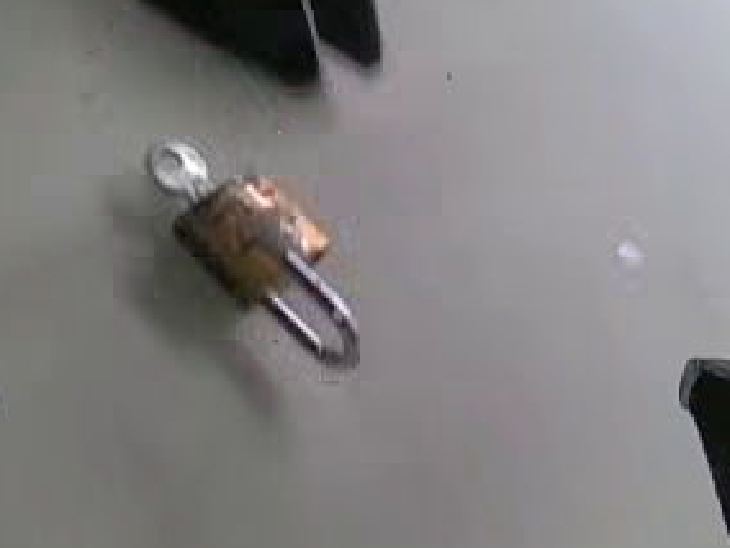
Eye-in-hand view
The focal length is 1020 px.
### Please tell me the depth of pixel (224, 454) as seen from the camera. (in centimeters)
Its depth is about 18.5 cm.

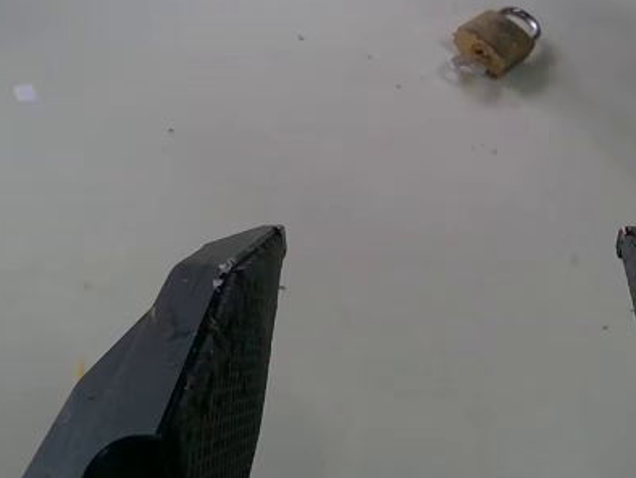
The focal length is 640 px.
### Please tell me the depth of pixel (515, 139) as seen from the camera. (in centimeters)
Its depth is about 20.6 cm.

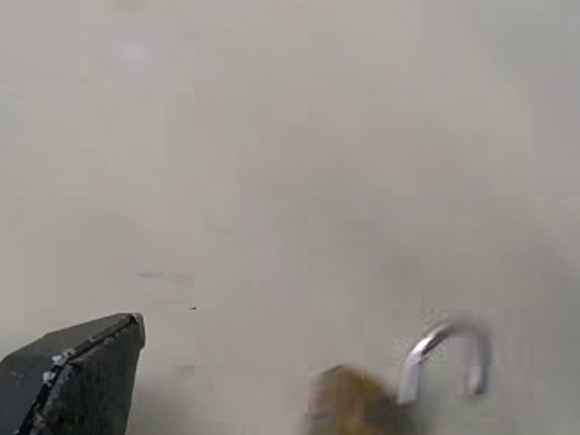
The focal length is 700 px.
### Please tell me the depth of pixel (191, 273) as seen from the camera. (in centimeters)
Its depth is about 11.8 cm.

